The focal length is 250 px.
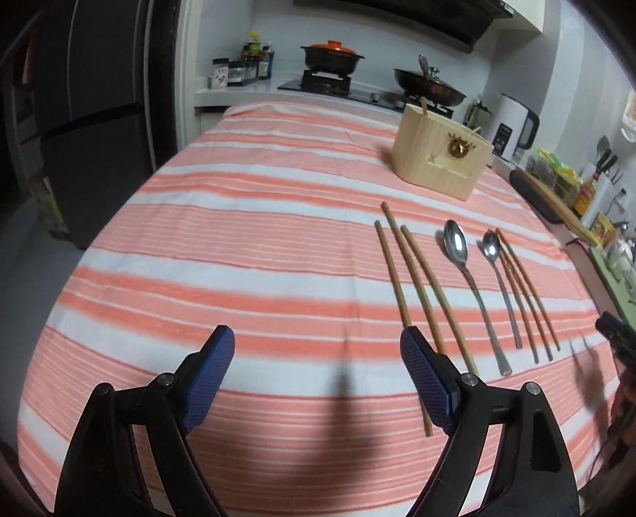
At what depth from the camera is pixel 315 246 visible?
24.1 cm

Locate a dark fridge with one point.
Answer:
(92,119)

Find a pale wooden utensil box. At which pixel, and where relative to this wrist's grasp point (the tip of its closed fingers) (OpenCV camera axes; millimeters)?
[441,155], offset (210, -215, 215)

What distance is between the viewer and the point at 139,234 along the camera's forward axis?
0.703ft

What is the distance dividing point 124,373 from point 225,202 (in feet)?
0.700

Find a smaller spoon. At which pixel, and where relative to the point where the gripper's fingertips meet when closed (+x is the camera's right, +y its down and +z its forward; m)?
(491, 246), offset (0.247, -0.058, 0.150)

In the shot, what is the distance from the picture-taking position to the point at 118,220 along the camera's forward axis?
0.224m

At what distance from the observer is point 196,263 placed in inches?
7.97

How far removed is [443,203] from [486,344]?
10.19 inches

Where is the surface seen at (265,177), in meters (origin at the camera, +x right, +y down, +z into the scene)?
(-0.068, -0.117, 0.317)

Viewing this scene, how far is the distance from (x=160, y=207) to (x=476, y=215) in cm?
48.8

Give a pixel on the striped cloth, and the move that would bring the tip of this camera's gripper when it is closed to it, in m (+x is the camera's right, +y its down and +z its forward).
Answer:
(239, 239), offset (-0.075, -0.058, 0.101)

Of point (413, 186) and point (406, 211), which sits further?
point (413, 186)

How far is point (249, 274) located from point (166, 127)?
2.270 ft

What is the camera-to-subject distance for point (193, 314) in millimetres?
169

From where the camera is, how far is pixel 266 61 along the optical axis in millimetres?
826

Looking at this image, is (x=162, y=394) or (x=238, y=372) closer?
(x=162, y=394)

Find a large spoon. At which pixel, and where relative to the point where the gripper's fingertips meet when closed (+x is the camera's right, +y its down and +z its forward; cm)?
[457, 242], offset (17.3, -6.0, 13.4)

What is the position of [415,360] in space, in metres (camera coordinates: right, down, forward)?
(0.044, 0.042, 0.095)

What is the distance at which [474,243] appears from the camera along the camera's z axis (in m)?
0.301

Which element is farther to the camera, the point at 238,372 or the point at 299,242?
the point at 299,242

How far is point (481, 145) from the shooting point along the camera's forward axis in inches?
12.35
